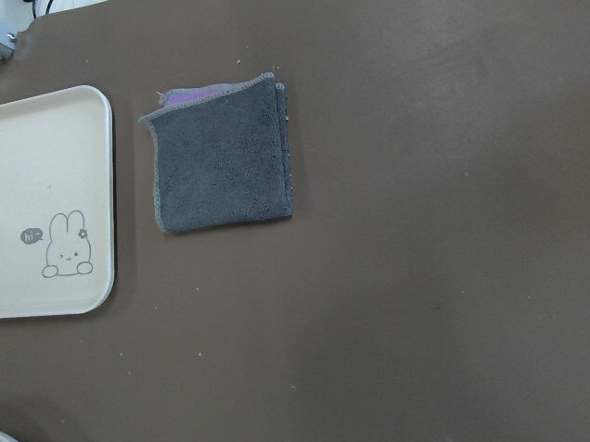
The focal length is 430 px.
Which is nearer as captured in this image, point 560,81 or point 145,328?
point 560,81

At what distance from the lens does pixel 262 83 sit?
36.6 cm

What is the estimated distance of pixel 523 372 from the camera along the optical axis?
297 millimetres

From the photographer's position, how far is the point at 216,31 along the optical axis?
0.399 metres

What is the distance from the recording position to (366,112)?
1.148ft

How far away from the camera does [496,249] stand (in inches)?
12.24

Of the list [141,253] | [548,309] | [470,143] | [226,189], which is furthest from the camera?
[141,253]

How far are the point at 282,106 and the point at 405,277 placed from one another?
175 millimetres

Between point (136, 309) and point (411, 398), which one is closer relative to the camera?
point (411, 398)

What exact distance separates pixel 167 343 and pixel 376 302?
186mm

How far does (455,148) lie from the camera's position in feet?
1.074

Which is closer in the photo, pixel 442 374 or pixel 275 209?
pixel 442 374

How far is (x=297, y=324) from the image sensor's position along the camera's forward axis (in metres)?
0.346

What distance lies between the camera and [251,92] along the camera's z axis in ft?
1.217

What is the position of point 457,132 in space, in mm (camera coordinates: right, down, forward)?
(125, -68, 328)

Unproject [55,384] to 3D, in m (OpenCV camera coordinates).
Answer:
(-0.227, 0.154, 0.405)

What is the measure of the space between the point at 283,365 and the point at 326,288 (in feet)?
0.234

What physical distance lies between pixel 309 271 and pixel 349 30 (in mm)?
207

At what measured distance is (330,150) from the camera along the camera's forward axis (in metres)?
0.355

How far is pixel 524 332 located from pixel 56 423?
412 mm

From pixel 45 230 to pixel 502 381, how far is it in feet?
1.396

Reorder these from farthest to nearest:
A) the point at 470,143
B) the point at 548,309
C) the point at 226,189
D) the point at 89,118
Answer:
the point at 89,118, the point at 226,189, the point at 470,143, the point at 548,309

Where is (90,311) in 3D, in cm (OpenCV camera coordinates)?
(-19.2, 8.5, 40.3)
